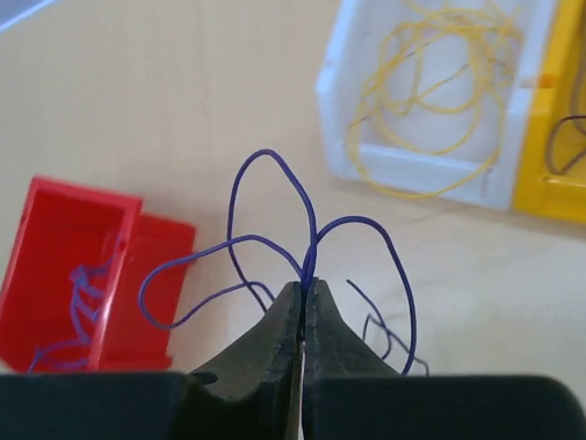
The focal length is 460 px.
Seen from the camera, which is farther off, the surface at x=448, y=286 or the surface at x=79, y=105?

surface at x=79, y=105

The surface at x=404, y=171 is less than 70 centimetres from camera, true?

yes

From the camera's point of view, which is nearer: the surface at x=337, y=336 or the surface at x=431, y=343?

surface at x=337, y=336

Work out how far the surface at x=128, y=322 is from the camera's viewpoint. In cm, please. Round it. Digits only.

33

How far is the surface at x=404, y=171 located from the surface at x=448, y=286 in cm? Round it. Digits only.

8

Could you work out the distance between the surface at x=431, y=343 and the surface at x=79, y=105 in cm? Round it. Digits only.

42

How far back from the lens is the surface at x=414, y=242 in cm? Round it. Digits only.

31

